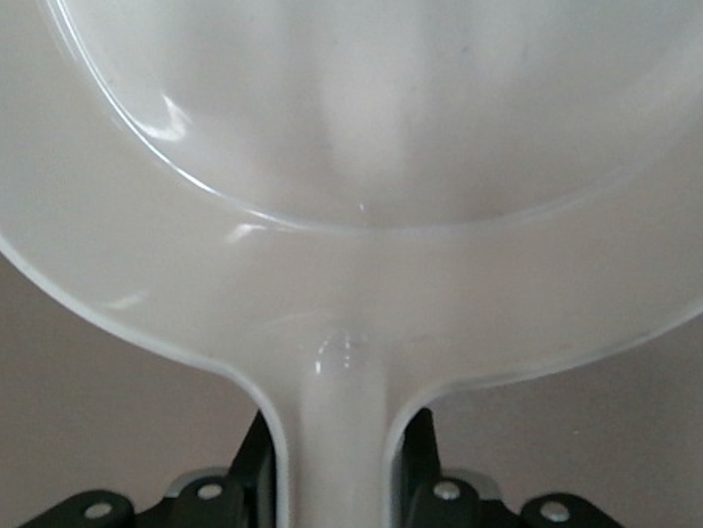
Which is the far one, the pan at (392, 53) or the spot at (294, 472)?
the pan at (392, 53)

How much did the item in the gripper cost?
I can't tell what it cost from a photo.

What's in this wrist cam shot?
A close-up of a glossy whitish object with a wide rounded body narrowing to a handle-like stem between two black gripper fingers, over a plain brownish-grey surface.

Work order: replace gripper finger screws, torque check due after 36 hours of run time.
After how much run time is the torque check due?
The torque check is due after 36 hours of run time.

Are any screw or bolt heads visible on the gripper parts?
Yes, there are round metal fastener heads on the gripper parts at the bottom of the frame.

